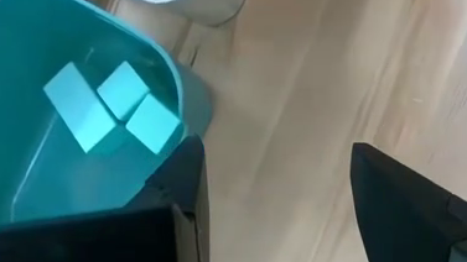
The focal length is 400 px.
Query: I'm about to grab the blue block seen at <154, 125>. How wide is it, in centimetres? Round it.
Result: Maybe 3 cm.
Query: What's the z-distance of the blue block seen at <154, 125> from the camera, in centimetres? Round it.
Result: Estimated at 26 cm.
